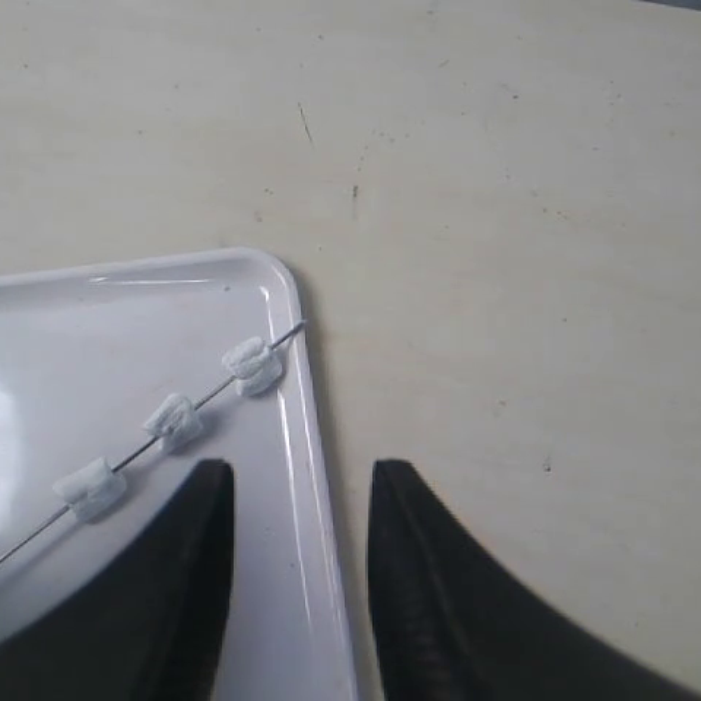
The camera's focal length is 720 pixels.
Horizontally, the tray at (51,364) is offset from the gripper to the left.
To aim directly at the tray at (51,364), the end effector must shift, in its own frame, down.
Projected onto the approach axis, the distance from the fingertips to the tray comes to 0.253 meters.
